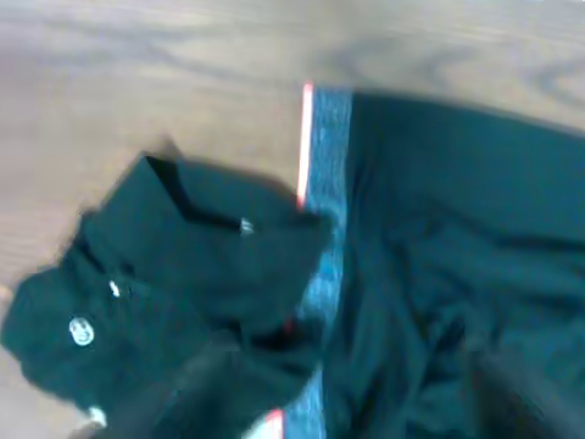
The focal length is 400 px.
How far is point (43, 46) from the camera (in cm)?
39.4
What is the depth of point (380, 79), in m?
0.383
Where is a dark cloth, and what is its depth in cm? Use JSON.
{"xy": [182, 359], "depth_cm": 27.0}
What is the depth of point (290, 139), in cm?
37.1
